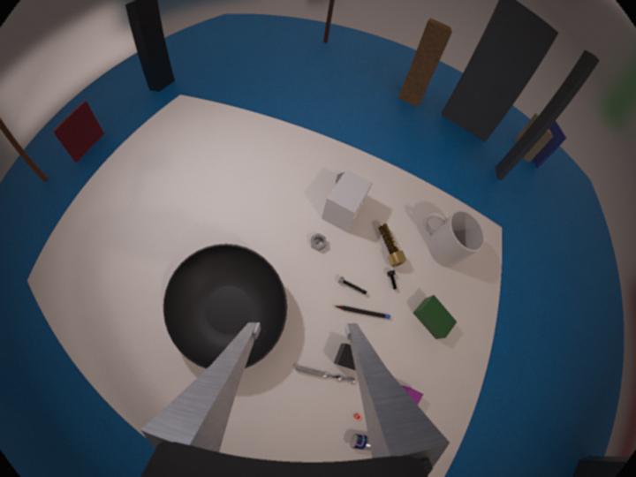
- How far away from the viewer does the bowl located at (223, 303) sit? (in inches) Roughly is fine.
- 14 inches
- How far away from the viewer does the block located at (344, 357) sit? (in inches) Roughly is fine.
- 12 inches
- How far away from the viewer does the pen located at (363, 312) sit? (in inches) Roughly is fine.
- 14 inches
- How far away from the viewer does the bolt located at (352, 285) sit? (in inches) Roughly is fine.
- 15 inches
